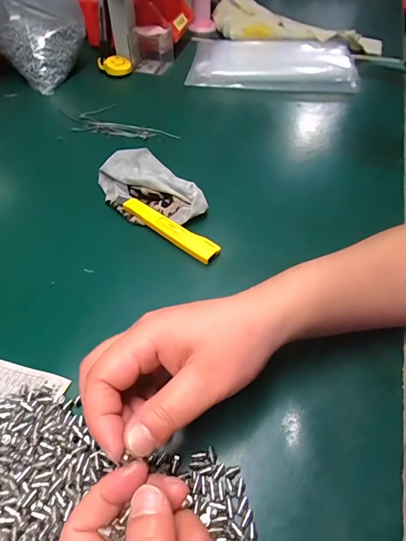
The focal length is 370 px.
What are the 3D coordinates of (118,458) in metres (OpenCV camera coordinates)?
(-0.041, 0.092, 0.178)

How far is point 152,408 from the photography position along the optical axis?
187mm

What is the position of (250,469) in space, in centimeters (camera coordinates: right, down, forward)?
(2.9, 12.3, 22.8)

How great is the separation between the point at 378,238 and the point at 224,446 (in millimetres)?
192

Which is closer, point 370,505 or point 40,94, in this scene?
point 370,505

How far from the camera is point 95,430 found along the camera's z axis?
182 mm

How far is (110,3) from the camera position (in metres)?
0.570

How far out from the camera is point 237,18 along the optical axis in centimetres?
75.7

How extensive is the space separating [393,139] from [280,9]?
1370mm

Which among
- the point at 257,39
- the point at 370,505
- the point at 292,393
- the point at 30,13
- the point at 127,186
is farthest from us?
the point at 257,39

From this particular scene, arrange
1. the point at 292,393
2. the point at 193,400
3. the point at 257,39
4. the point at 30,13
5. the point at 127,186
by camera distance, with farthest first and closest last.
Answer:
1. the point at 257,39
2. the point at 30,13
3. the point at 127,186
4. the point at 292,393
5. the point at 193,400

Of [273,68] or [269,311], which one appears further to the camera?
[273,68]

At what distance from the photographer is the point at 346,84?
0.562m

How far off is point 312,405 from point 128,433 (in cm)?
13.6

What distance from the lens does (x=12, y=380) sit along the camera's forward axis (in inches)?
10.51

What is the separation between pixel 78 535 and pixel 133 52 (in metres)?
0.659

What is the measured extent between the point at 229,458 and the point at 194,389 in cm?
7.4

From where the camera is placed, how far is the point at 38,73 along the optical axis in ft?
1.851

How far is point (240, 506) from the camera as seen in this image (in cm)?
21.4

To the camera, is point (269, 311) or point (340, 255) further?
point (340, 255)

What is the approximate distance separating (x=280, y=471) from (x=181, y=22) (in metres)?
0.757

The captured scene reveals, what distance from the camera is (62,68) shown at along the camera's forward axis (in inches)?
22.62

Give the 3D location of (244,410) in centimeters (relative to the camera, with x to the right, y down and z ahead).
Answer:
(2.8, 9.7, 25.2)
